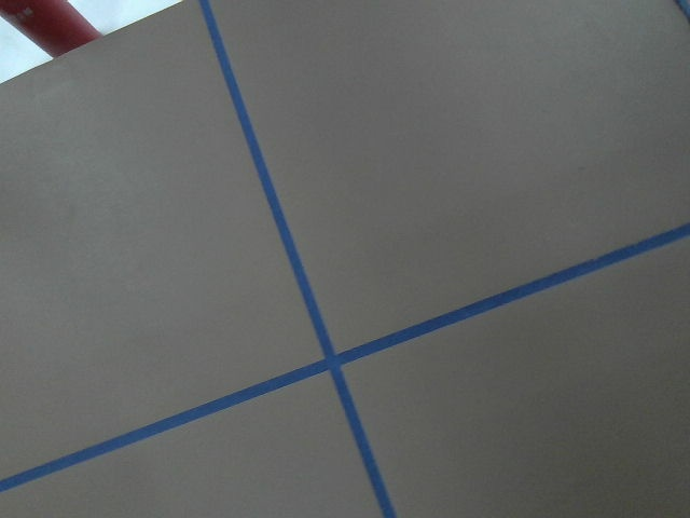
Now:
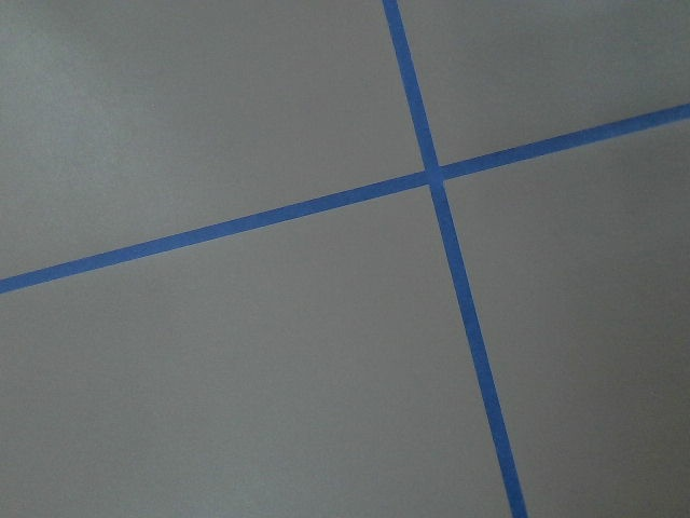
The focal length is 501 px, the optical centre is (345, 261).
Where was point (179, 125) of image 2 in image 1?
[132, 340]
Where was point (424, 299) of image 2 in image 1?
[335, 468]
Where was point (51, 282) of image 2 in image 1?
[37, 480]
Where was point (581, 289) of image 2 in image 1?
[462, 447]
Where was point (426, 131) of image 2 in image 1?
[323, 326]
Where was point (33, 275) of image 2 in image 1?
[24, 475]
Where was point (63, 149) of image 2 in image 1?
[44, 368]
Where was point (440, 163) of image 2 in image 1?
[337, 351]
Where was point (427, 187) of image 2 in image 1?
[328, 371]
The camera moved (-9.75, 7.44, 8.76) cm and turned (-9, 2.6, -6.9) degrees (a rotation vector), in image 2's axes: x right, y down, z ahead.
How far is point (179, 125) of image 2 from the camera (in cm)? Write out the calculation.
Same point in image 1: (132, 340)
Lens distortion: small
Corrected for the turn = (132, 340) rotated by (9, -2.6, 6.9) degrees = (103, 234)
Shift in y = 234 - 125 = 109 px
Pixels from centre = 234 - 261 = -27 px
Depth = (focal length * move down - pixels from centre * move ahead) / shift = (501 * 7.44 - (-27) * 8.76) / 109 = (3727.44 - (-236.52)) / 109 = 3963.96 / 109 = 36.4 cm
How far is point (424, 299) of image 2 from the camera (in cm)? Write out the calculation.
Same point in image 1: (335, 468)
Lens distortion: small
Corrected for the turn = (335, 468) rotated by (9, -2.6, 6.9) degrees = (294, 378)
Shift in x = 294 - 424 = -130 px
Pixels from centre = 294 - 345 = -51 px
Depth = (focal length * move right - pixels from centre * move ahead) / shift = (501 * (-9.75) - (-51) * 8.76) / (-130) = (-4884.75 - (-446.76)) / (-130) = -4437.99 / (-130) = 34.1 cm
